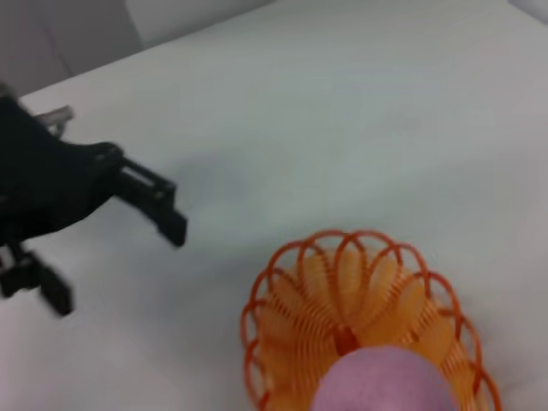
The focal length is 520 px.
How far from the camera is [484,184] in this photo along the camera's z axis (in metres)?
0.41

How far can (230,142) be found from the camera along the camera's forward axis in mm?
514

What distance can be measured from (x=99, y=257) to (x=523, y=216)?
0.34 meters

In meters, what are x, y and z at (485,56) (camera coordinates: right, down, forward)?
(0.205, -0.150, 0.519)

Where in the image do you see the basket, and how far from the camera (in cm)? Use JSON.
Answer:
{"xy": [342, 295], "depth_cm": 33.4}

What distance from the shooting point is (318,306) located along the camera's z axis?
0.33 metres

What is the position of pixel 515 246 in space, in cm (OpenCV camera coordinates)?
(16.3, 2.7, 36.1)

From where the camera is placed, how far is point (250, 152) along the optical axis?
495mm

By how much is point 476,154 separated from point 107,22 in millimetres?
865

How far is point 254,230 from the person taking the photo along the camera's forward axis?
16.70 inches

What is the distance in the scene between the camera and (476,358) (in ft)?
0.99

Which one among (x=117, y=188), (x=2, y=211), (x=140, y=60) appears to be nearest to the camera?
(x=2, y=211)

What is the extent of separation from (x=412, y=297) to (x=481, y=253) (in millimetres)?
79

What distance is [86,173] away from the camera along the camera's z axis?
0.27 m

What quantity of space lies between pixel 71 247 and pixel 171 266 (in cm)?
10.5

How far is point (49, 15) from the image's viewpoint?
1.01 metres

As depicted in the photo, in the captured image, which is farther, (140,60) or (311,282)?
(140,60)

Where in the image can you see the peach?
(385, 380)

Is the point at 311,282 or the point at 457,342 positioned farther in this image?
the point at 311,282
